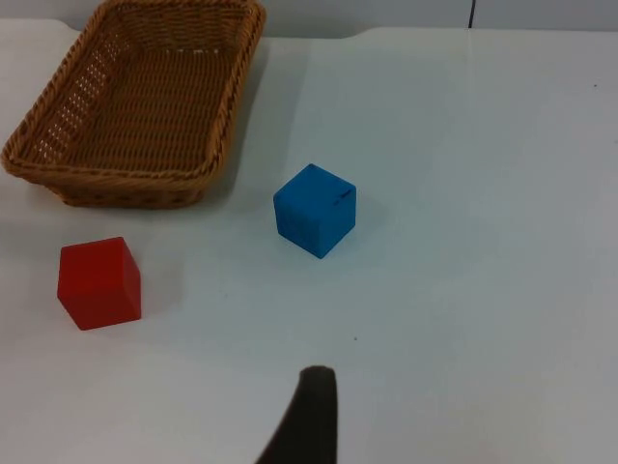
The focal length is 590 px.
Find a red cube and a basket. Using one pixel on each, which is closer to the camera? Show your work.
Red cube: pixel (99, 282), depth ≈ 43.0 cm
Basket: pixel (136, 97), depth ≈ 64.2 cm
Compare the depths: 43.0 < 64.2
Answer: red cube
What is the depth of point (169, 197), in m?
0.52
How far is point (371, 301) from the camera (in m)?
0.47
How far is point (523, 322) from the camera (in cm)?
44.7
